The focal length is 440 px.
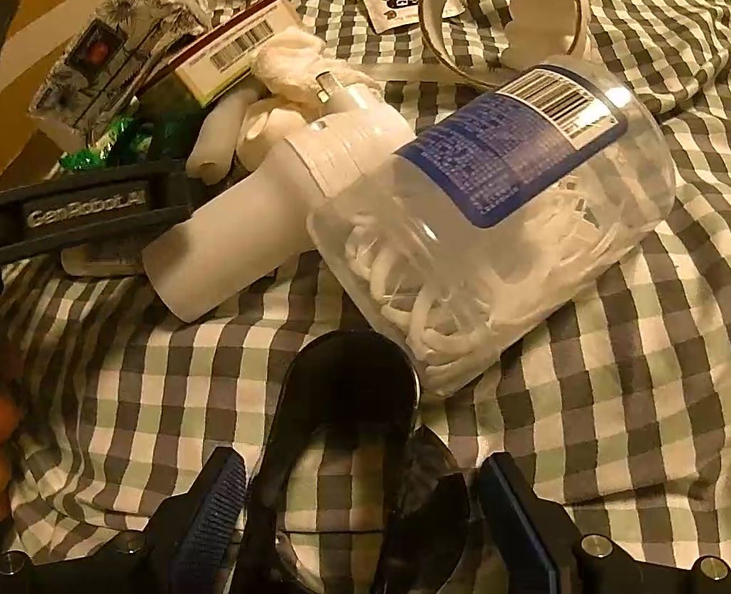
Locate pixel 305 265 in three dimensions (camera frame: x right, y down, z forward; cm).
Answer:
(-2.1, -1.1, 15.4)

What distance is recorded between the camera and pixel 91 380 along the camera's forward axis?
141 mm

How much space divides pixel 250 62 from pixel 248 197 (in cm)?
10.1

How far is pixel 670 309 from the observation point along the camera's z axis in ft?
0.341

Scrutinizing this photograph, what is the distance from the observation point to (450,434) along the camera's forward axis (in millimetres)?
112

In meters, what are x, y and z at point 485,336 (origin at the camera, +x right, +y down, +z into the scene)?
(0.028, 0.009, 0.100)

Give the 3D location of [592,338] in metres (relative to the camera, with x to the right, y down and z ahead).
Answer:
(0.064, 0.010, 0.111)

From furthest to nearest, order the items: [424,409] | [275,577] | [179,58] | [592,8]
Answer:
[592,8], [179,58], [424,409], [275,577]

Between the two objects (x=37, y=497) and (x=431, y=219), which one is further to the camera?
(x=37, y=497)

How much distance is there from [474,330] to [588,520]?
58mm

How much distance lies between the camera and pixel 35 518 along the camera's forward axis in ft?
0.379

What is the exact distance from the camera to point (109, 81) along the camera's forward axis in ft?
0.683

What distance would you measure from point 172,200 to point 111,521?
4.10 inches

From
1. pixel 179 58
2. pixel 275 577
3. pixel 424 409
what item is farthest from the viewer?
pixel 179 58

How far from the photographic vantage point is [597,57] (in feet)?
0.672

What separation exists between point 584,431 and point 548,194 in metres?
0.060

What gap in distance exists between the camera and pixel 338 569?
0.098 m

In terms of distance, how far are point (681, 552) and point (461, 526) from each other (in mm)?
61

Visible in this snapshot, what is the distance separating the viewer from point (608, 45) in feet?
0.654

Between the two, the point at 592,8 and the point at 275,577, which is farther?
the point at 592,8

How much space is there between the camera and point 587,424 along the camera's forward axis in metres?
0.100

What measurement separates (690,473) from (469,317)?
7.2 centimetres

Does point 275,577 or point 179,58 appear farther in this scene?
point 179,58
